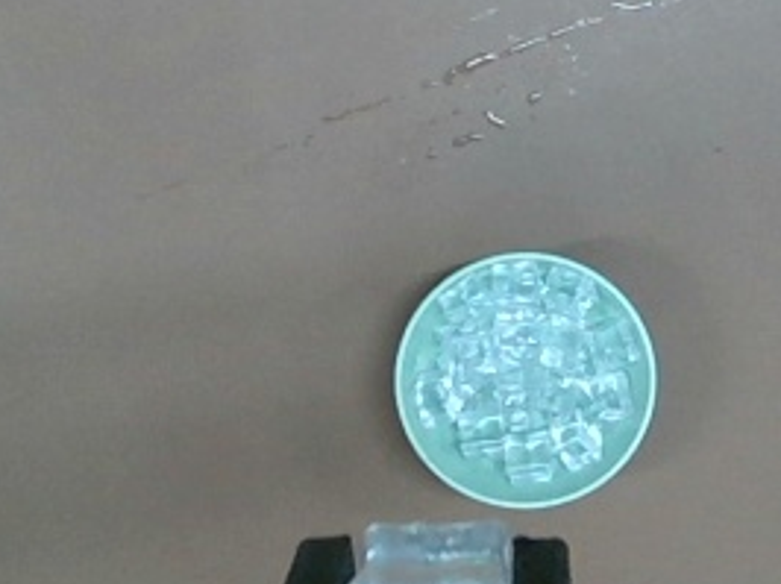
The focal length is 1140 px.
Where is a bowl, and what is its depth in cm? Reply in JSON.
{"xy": [430, 315], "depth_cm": 59.1}
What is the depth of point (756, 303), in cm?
63.6
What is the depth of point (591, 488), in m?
0.590
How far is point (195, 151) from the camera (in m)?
0.627
